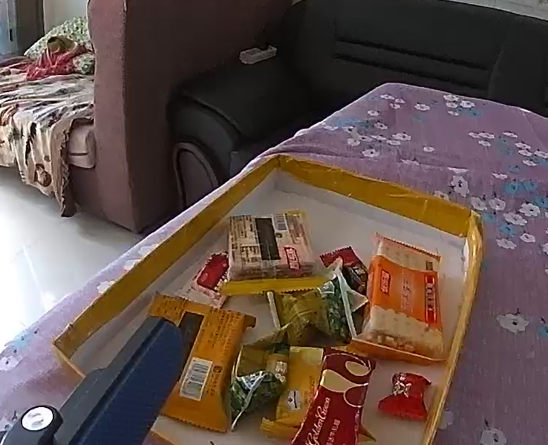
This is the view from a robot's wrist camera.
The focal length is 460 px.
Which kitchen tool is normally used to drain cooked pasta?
A colander
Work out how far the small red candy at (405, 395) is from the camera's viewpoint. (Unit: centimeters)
27
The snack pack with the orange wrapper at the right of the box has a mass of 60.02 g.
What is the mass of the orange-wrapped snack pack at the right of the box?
60.02 g
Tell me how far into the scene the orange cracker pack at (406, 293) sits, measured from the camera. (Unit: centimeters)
34
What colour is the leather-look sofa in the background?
Black
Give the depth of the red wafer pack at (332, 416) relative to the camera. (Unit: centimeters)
23
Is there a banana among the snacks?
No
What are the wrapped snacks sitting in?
A shallow open box
